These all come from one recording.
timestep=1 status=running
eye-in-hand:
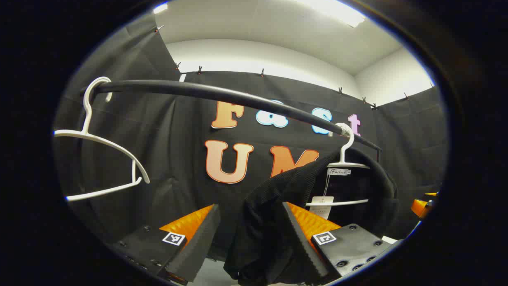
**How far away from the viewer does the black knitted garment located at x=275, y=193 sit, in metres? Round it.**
0.26 metres

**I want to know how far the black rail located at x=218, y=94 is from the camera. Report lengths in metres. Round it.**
0.15 metres

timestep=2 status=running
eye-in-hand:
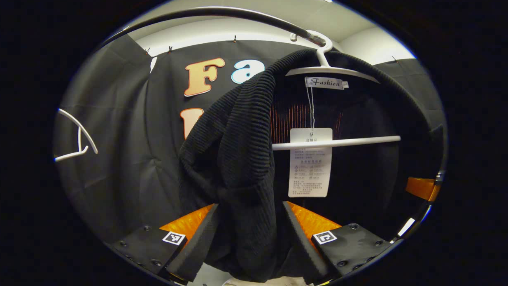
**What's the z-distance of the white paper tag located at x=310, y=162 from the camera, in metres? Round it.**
0.14 metres

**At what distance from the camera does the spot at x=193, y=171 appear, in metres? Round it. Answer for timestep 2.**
0.15 metres

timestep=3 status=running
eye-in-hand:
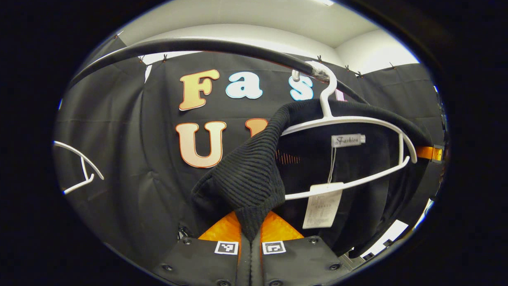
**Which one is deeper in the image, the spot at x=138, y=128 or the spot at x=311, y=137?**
the spot at x=138, y=128

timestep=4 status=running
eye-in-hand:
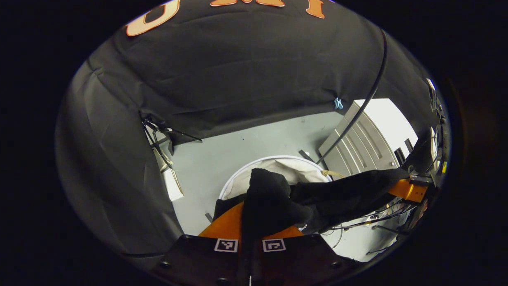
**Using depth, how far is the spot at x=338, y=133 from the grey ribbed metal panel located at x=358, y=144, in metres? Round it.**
0.18 metres

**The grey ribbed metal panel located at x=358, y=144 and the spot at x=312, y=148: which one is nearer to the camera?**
the grey ribbed metal panel located at x=358, y=144

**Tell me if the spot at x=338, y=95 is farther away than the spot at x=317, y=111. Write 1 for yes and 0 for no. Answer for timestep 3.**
1

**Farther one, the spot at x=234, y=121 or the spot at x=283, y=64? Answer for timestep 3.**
the spot at x=234, y=121

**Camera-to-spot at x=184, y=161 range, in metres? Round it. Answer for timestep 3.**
0.81 metres

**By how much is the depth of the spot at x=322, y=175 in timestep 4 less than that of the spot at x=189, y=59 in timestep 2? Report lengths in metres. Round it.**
0.37 metres

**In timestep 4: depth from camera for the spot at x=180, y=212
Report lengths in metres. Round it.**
0.73 metres

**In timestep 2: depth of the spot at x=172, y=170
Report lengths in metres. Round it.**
0.83 metres

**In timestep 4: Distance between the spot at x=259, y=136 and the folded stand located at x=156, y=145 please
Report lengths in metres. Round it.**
0.84 metres

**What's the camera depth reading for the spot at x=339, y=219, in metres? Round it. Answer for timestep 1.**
0.21 metres

